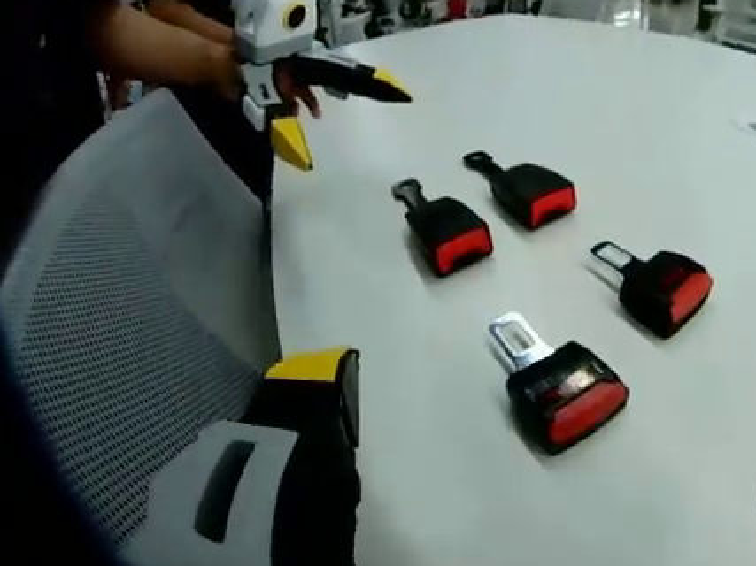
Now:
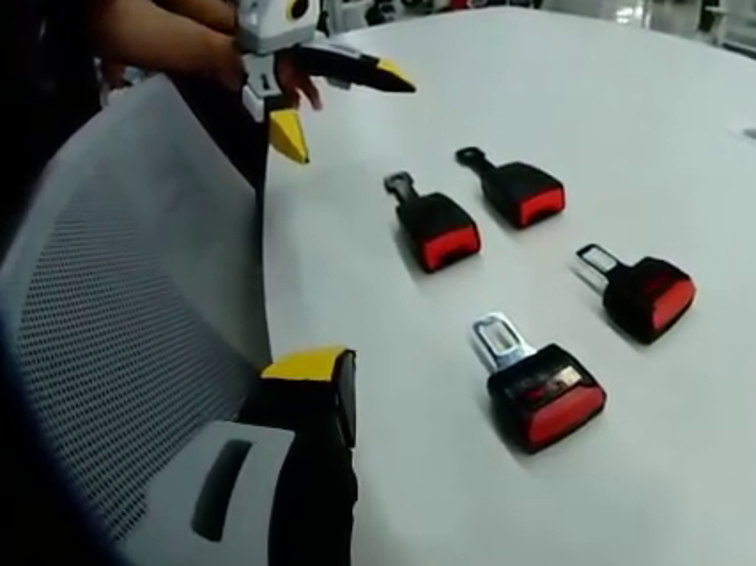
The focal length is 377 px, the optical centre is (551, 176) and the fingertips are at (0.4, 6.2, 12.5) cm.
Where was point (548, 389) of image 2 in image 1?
[569, 387]
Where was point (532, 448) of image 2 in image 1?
[554, 448]
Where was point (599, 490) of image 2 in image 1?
[622, 489]
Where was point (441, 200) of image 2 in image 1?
[451, 204]
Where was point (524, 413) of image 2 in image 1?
[546, 412]
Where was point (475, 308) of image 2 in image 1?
[490, 310]
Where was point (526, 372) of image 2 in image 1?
[546, 371]
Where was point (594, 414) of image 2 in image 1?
[616, 411]
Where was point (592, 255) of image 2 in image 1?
[606, 252]
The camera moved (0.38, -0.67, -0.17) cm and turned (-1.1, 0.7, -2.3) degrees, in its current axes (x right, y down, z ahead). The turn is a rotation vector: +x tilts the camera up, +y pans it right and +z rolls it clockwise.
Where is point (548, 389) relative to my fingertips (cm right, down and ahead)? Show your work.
In image 1: (569, 387)
Lens distortion: too large to triangulate
Depth by eye ≈ 16.3 cm
Right of the camera ≈ -0.1 cm
Down from the camera ≈ 10.4 cm
From the fingertips = (right, down, depth) - fingertips = (-0.1, 10.4, 16.3) - (0.4, 6.2, 12.5) = (-0.5, 4.2, 3.8) cm
Between the fingers? no
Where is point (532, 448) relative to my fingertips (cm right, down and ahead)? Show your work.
In image 1: (554, 448)
Lens distortion: too large to triangulate
Depth by eye ≈ 15.4 cm
Right of the camera ≈ -1.0 cm
Down from the camera ≈ 13.8 cm
From the fingertips = (right, down, depth) - fingertips = (-1.0, 13.8, 15.4) - (0.4, 6.2, 12.5) = (-1.4, 7.6, 2.9) cm
Between the fingers? no
